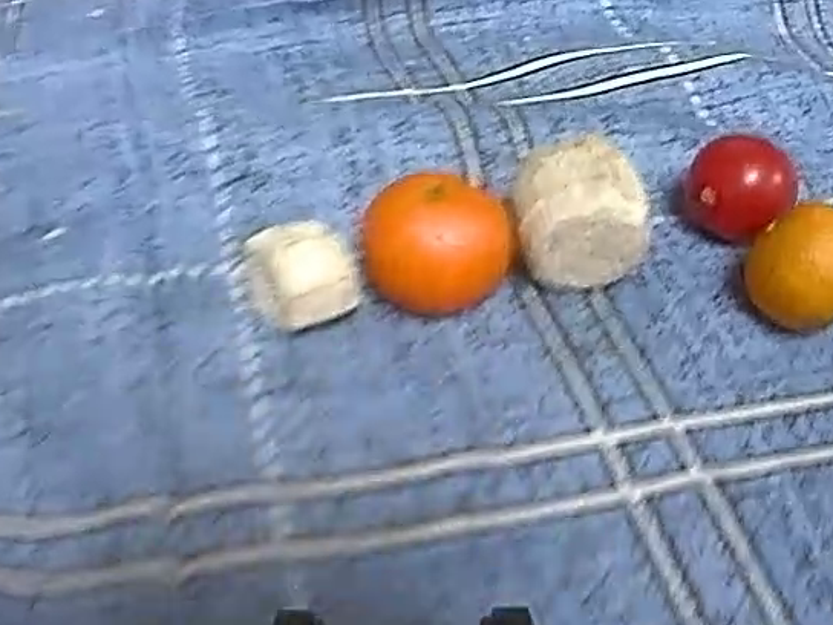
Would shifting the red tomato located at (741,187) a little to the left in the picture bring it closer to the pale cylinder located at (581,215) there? yes
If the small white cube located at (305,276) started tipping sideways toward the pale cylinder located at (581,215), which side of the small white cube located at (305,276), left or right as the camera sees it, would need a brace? right
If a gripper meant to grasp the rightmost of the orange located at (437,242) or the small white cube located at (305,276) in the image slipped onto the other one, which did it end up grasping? the small white cube
